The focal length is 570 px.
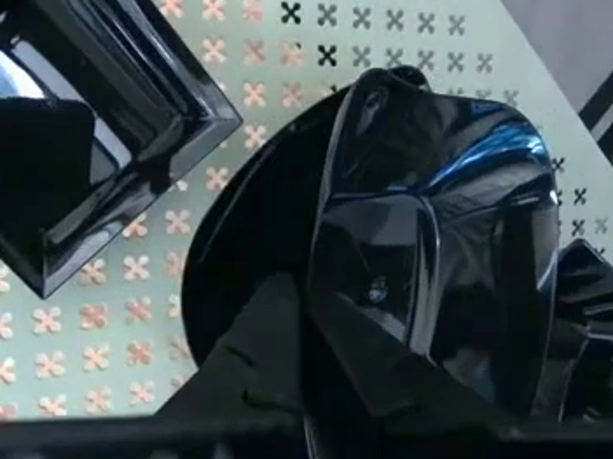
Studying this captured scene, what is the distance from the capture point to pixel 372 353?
0.251ft

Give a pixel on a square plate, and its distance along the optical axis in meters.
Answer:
(30,112), 0.118 meters

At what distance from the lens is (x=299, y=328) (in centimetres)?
8.4

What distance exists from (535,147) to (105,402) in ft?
0.40

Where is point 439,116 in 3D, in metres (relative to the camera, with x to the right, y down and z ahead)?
(0.029, -0.025, 0.128)

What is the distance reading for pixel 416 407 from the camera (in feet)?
0.21

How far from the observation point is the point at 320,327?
8.5cm

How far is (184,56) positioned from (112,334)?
71 millimetres

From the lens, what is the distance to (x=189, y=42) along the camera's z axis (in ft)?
0.46

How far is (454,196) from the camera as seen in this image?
0.426 ft

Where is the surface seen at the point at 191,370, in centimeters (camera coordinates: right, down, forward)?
(-3.1, 3.8, 15.0)

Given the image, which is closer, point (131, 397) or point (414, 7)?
point (131, 397)

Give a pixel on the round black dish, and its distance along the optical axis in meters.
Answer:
[440,260], 0.130 meters

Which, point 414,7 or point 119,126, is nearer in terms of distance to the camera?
point 119,126

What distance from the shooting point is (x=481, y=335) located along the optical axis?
0.14m

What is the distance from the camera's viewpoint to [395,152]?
126mm

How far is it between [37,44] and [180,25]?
0.04 m

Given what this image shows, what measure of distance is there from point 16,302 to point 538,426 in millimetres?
123
